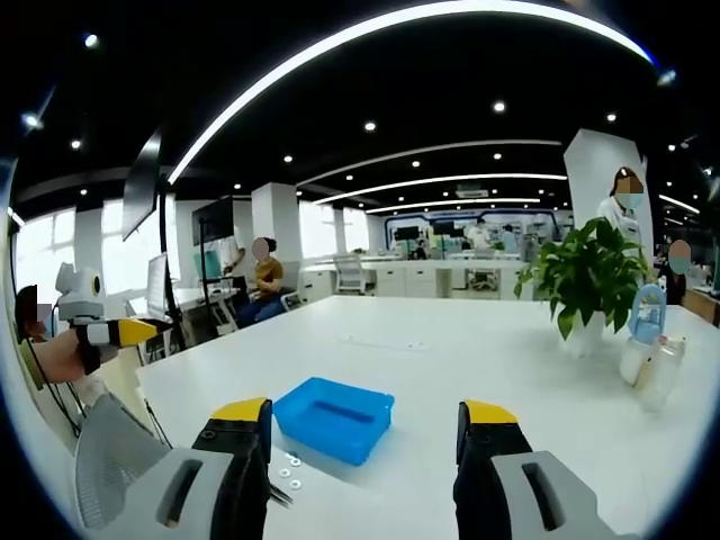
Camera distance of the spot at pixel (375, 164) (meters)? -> 4.10 meters
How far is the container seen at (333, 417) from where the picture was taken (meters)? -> 0.36 meters
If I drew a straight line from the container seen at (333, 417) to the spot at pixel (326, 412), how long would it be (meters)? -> 0.02 meters
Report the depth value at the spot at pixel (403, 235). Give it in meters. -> 5.44 meters
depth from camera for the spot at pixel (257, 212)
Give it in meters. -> 3.99 meters
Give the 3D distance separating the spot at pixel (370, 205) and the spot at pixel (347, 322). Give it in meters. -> 5.13 meters
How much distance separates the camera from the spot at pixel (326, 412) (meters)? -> 0.38 meters
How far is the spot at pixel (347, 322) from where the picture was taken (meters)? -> 0.91 meters
